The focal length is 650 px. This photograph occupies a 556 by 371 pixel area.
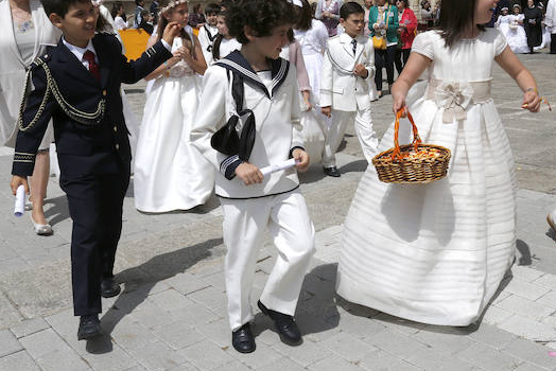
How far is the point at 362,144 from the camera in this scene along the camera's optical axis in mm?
6597

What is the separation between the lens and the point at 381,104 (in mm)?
10947

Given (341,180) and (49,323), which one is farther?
(341,180)

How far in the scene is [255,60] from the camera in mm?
3069

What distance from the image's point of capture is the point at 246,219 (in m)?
3.12

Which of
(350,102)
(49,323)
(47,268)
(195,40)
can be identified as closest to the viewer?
(49,323)

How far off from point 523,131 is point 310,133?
326cm

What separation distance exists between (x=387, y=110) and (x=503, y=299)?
270 inches

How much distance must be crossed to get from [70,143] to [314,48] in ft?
16.0

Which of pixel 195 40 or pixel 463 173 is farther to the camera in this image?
pixel 195 40

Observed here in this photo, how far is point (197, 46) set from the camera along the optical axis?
553cm

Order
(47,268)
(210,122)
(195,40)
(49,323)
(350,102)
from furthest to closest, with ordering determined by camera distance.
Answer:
(350,102) > (195,40) > (47,268) > (49,323) > (210,122)

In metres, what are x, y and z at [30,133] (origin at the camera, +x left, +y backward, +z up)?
(1.30, -3.52, 0.28)

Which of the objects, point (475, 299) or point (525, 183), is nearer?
point (475, 299)

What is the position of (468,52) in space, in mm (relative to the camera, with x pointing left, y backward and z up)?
(-1019, -3366, 711)

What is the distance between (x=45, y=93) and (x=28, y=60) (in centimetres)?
217

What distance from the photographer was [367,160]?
6.89 metres

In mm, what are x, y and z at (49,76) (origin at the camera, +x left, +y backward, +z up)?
(1154, -3346, 554)

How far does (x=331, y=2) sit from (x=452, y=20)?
7.00m

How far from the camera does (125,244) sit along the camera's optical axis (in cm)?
484

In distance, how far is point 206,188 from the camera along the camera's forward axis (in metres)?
5.75

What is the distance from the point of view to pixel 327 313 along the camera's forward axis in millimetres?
3592

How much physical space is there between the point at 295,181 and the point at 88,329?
126cm
